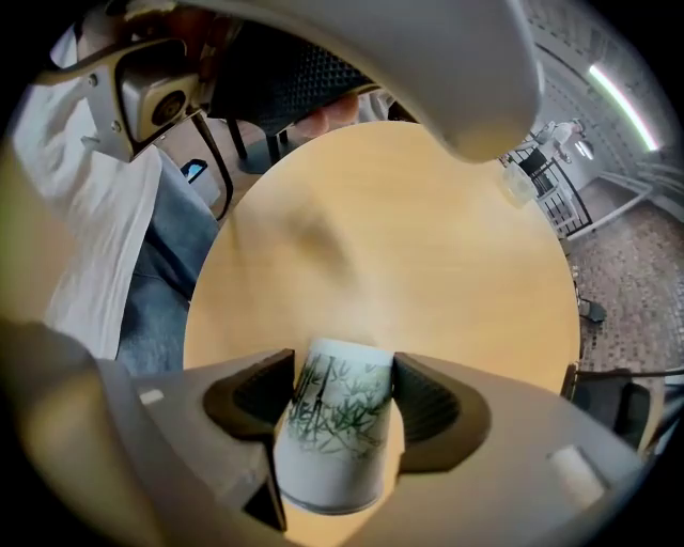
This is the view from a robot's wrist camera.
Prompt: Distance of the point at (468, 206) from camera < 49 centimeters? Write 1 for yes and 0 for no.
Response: 1

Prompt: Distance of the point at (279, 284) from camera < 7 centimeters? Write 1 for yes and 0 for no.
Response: 0

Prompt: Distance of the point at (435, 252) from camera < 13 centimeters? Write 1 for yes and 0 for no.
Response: 0

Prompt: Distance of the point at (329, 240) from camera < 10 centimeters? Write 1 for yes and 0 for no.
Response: 0

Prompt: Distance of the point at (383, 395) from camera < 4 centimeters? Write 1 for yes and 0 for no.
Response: 0

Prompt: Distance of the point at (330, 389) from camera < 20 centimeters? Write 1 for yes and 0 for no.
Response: 1

